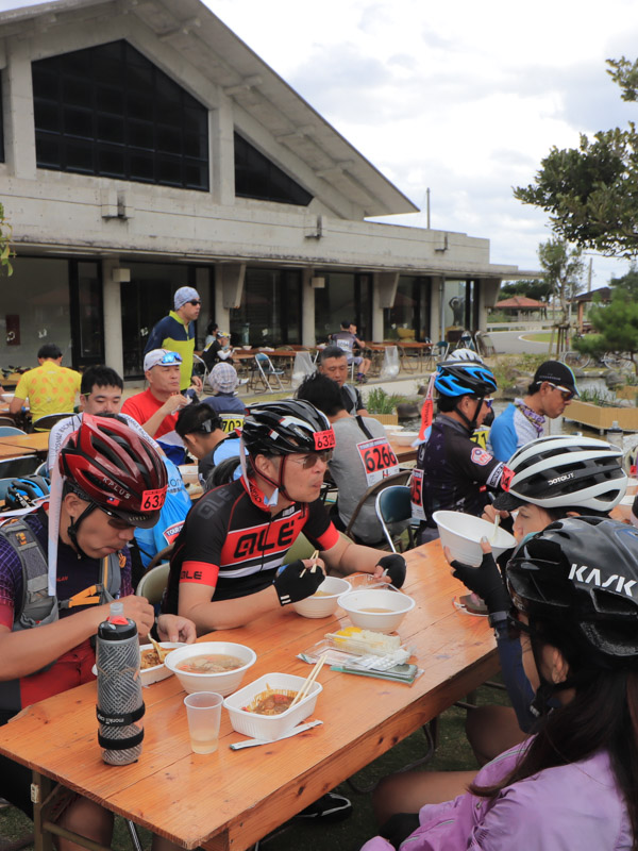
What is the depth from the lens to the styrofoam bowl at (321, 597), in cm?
278.5
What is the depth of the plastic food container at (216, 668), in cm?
207.0
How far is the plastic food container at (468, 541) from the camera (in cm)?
289.6
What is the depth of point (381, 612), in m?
2.71
